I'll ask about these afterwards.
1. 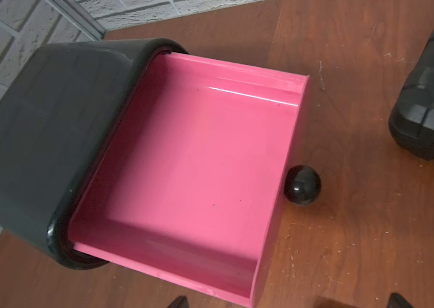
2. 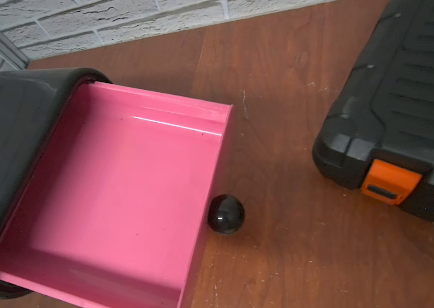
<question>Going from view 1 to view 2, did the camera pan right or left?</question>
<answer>Right</answer>
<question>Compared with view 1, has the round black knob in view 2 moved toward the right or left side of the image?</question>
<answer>Left</answer>
